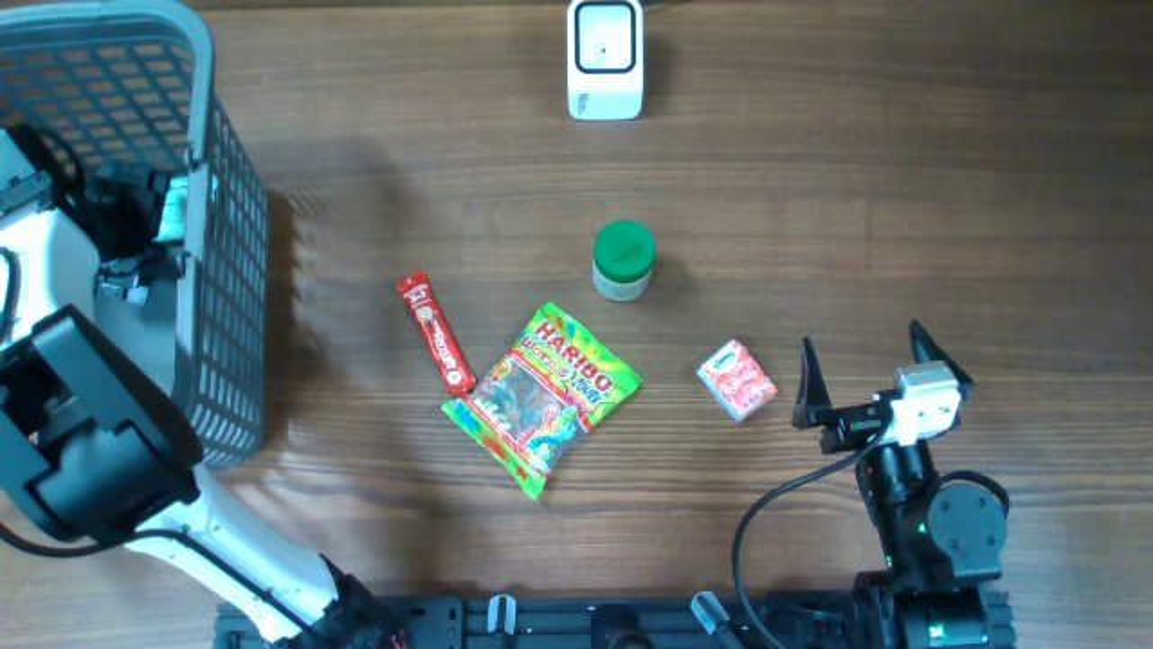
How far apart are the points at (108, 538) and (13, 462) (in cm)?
7.4
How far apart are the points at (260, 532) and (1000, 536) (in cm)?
54.6
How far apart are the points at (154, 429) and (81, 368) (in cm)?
5.4
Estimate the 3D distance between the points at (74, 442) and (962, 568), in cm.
59.0
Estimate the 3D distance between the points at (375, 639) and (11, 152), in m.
0.517
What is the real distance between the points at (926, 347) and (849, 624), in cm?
25.0
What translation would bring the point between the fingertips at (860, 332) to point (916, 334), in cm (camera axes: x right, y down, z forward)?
4.8, 0.2, -0.4
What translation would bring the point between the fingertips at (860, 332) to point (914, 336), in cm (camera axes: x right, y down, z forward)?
4.9, 0.3, 0.0
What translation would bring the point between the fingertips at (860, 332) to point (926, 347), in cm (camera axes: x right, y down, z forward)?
5.0, 1.2, -2.3
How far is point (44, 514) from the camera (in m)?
0.489
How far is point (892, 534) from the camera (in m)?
0.663
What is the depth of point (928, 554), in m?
0.604
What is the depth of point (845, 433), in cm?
67.8
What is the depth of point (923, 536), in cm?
59.6
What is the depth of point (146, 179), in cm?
82.8
